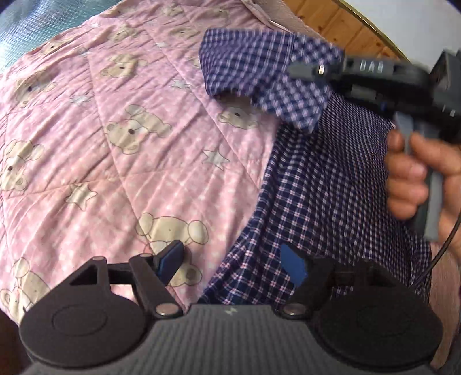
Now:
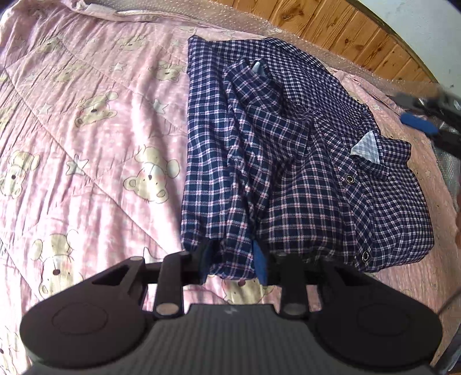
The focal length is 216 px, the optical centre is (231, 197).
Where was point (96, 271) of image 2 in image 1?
[249, 130]
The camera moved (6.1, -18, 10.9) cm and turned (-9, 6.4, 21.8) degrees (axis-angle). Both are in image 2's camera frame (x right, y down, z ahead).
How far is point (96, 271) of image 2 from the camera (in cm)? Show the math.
In image 1: (249, 130)
Lens distortion: too large to triangulate
Depth by eye: about 13.8 cm
